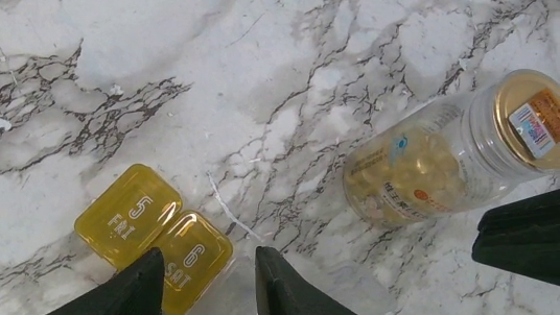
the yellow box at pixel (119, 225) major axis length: 0.041 m
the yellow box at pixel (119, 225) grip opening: 0.028 m
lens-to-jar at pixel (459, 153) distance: 0.155 m
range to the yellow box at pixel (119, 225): 0.166 m
